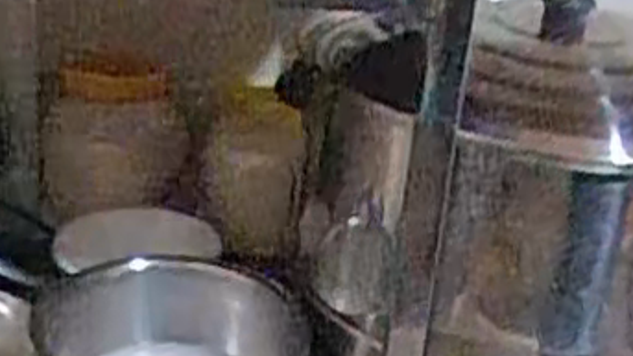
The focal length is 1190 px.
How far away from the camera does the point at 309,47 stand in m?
1.029

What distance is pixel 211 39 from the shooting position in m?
0.950

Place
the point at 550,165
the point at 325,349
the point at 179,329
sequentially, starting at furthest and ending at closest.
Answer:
the point at 179,329 → the point at 325,349 → the point at 550,165

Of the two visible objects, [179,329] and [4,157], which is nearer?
[179,329]

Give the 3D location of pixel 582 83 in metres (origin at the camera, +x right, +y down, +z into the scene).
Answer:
(0.200, -0.071, 0.911)

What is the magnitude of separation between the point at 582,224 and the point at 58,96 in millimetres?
474

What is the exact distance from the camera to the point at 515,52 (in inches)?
36.92

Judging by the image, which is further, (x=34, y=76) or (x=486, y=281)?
(x=34, y=76)

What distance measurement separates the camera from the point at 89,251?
3.883ft

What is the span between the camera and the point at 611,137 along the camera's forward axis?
2.854 ft

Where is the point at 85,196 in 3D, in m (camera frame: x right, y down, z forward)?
(-0.236, 0.019, 1.217)

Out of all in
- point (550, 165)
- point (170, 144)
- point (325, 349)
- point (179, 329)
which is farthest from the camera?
point (170, 144)

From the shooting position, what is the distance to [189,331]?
3.383ft

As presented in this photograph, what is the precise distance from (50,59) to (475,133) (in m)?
0.372

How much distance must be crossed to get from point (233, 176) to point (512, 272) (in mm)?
430

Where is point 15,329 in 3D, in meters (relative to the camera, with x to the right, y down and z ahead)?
(-0.247, 0.124, 0.973)

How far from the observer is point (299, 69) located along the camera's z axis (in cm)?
106.9

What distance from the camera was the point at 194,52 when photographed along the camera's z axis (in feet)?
3.191

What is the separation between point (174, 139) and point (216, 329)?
19.9cm

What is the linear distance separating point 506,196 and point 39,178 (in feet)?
1.823

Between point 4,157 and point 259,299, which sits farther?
point 4,157

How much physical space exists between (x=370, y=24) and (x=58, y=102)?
289 millimetres

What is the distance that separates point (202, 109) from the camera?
3.559 feet
